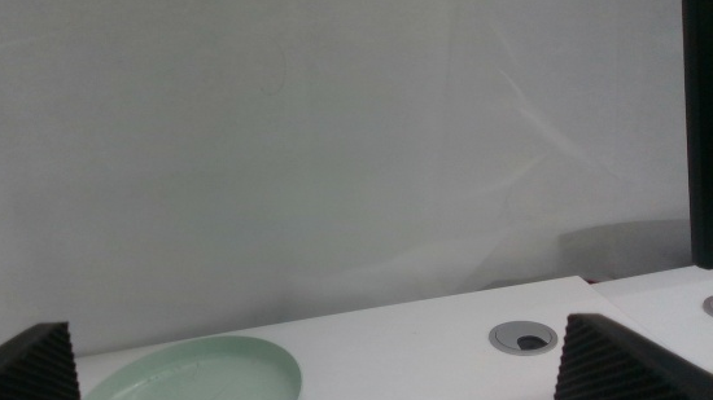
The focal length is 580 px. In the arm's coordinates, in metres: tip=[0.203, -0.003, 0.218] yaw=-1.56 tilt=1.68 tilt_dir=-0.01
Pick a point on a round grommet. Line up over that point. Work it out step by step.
Round grommet: at (524, 337)
Going straight down, the gripper lands: below the image
Offset right in the image ~ 0.166 m
Offset up in the image ~ 0.366 m
Image right, in the arm's axes = (cos(yaw), sin(yaw)) = (cos(-1.56), sin(-1.56)) = (0.011, -1.000)
Image up, in the arm's axes = (-sin(yaw), cos(yaw)) = (1.000, 0.011)
Move = offset right * image right + offset up * image up = 0.166 * (0.011, -1.000) + 0.366 * (1.000, 0.011) = (0.368, -0.162) m
Target = tip + move = (0.203, -0.003) + (0.368, -0.162) = (0.571, -0.165) m
Length of the move = sqrt(0.368**2 + (-0.162)**2) = 0.402 m
Lined up before the move (within 0.02 m)? 0.402 >= 0.02, so no
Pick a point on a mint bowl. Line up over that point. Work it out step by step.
Mint bowl: at (195, 388)
Going straight down, the gripper lands: below the image
Offset right in the image ~ -0.122 m
Offset up in the image ~ 0.345 m
Image right, in the arm's axes = (cos(yaw), sin(yaw)) = (cos(-1.56), sin(-1.56)) = (0.011, -1.000)
Image up, in the arm's axes = (-sin(yaw), cos(yaw)) = (1.000, 0.011)
Move = offset right * image right + offset up * image up = -0.122 * (0.011, -1.000) + 0.345 * (1.000, 0.011) = (0.344, 0.126) m
Target = tip + move = (0.203, -0.003) + (0.344, 0.126) = (0.547, 0.123) m
Length of the move = sqrt(0.344**2 + 0.126**2) = 0.366 m
Lined up before the move (within 0.02 m)? 0.366 >= 0.02, so no
